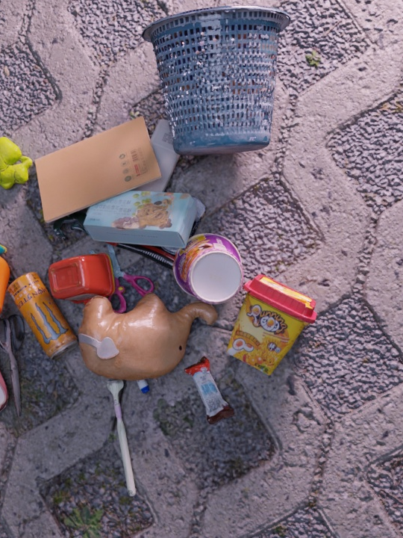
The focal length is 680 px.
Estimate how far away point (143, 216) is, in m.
1.08
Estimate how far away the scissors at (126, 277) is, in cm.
115.6
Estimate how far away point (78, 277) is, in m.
1.09
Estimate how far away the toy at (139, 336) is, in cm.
110.0
